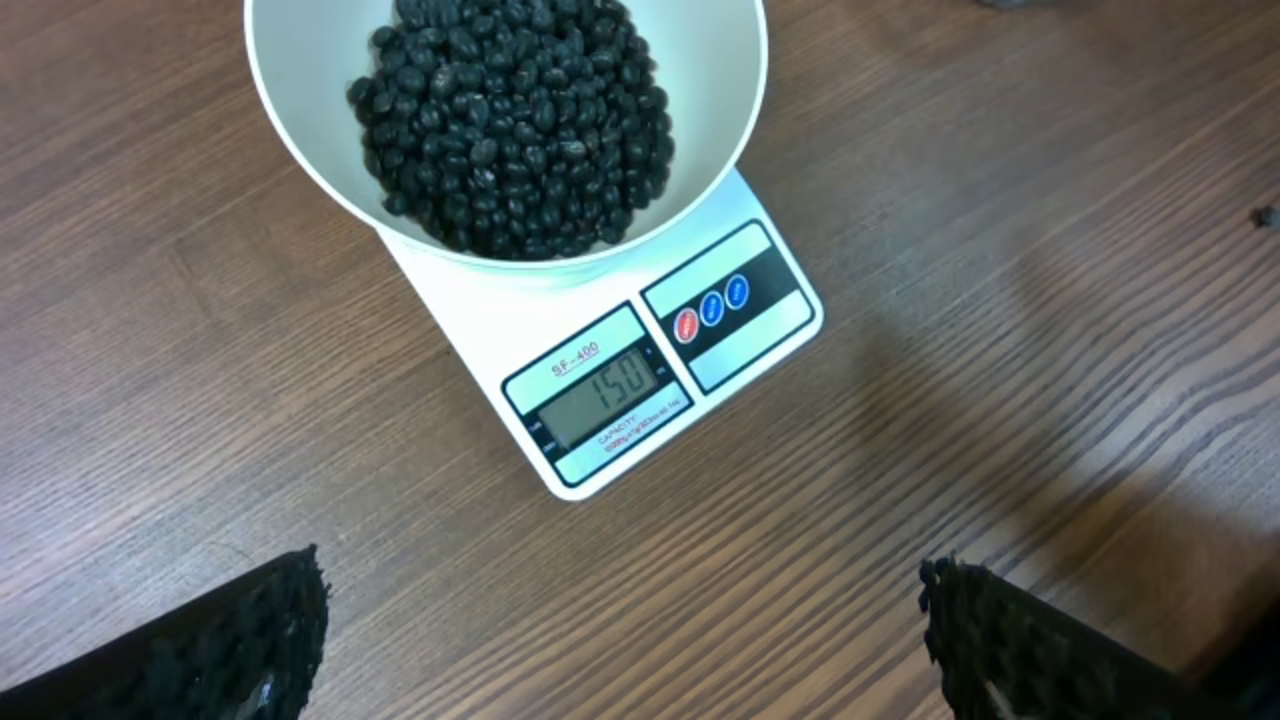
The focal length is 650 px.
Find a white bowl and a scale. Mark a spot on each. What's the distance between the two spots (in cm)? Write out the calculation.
White bowl: at (305, 33), depth ≈ 22.3 cm
Scale: at (611, 357), depth ≈ 28.4 cm
Difference in the image plane ≈ 15.2 cm
Depth difference = 28.4 − 22.3 = 6.1 cm
Total distance = √(difference in the image plane² + depth difference²) = √(15.2² + 6.1²) = 16.4 cm
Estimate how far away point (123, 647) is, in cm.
6.4
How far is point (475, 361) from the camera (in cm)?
27.2
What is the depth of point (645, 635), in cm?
29.0
